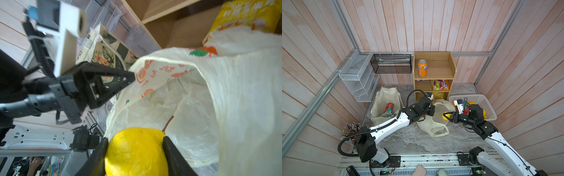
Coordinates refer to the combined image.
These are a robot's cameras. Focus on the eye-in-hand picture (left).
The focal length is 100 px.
Operator: Is the yellow fruit seen at (137, 152) more than 4 in from where the picture was taken?
Robot: no
Operator: Pixel (66, 140) closer than pixel (47, 71)?
Robot: no
Operator: Where along the depth axis is pixel (67, 77), counting from the camera? In inches, please.
Robot: 4.6
Operator: Distance of the yellow fruit seen at (137, 152) relative to pixel (81, 14)? In inches, please.
Robot: 6.1
Operator: Pick the nearer of pixel (52, 133) and pixel (91, 128).
Robot: pixel (52, 133)
Operator: What is the distance between the camera and pixel (106, 143)? In inches, please.
Robot: 3.6
